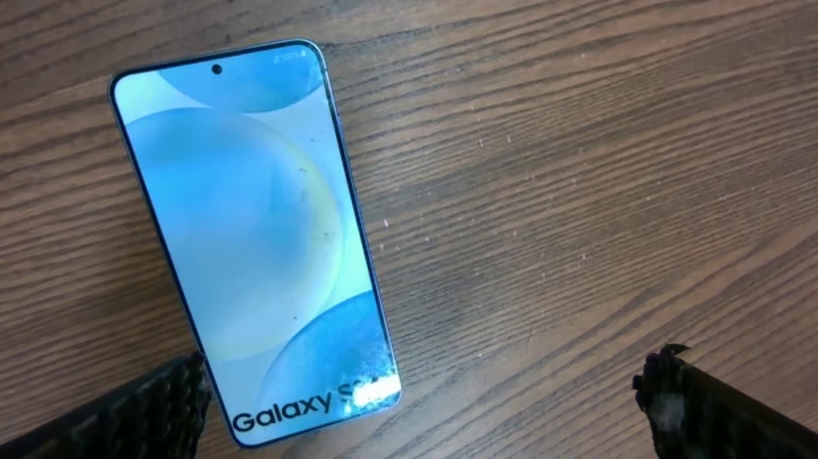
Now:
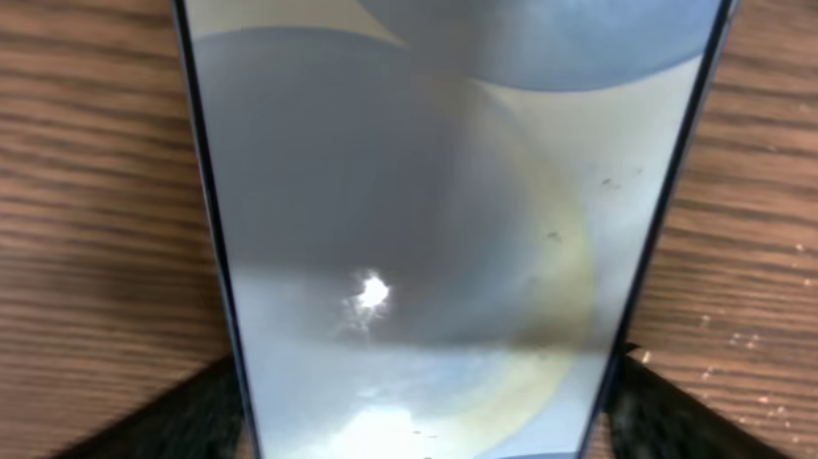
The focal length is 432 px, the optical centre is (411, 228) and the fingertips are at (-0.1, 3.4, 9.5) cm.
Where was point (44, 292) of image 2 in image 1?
[73, 327]
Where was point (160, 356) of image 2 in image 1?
[147, 340]
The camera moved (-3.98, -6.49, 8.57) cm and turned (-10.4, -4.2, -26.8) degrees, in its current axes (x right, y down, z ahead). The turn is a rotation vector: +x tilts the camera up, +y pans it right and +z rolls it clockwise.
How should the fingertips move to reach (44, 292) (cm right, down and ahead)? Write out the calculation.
Same point in image 1: (73, 327)
Lens distortion: small
Corrected for the turn = (73, 327) rotated by (10.4, 4.2, 26.8) degrees = (128, 99)
Shift in y = 99 - 292 = -193 px
Pixels from centre = 99 - 228 = -129 px
Depth = (focal length * move down - pixels from centre * move ahead) / shift = (432 * (-6.49) - (-129) * 8.57) / (-193) = (-2803.68 - (-1105.53)) / (-193) = -1698.15 / (-193) = 8.8 cm
Right of the camera: about -7.6 cm
Down from the camera: about 1.3 cm
From the fingertips = (right, down, depth) - fingertips = (-7.6, 1.3, 8.8) - (-0.1, 3.4, 9.5) = (-7.5, -2.1, -0.7) cm
Would closing now pinch that exact spot? no
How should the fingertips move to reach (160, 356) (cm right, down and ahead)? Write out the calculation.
Same point in image 1: (147, 340)
Lens distortion: small
Corrected for the turn = (147, 340) rotated by (10.4, 4.2, 26.8) degrees = (186, 142)
Shift in y = 142 - 356 = -214 px
Pixels from centre = 142 - 228 = -86 px
Depth = (focal length * move down - pixels from centre * move ahead) / shift = (432 * (-6.49) - (-86) * 8.57) / (-214) = (-2803.68 - (-737.02)) / (-214) = -2066.66 / (-214) = 9.7 cm
Right of the camera = (x - centre x) * depth / focal length = (160 - 411) * 9.7 / 432 = -5.6 cm
Down from the camera = (y - centre y) * depth / focal length = (356 - 228) * 9.7 / 432 = 2.9 cm
From the fingertips = (right, down, depth) - fingertips = (-5.6, 2.9, 9.7) - (-0.1, 3.4, 9.5) = (-5.5, -0.5, 0.2) cm
Would closing now pinch that exact spot? no
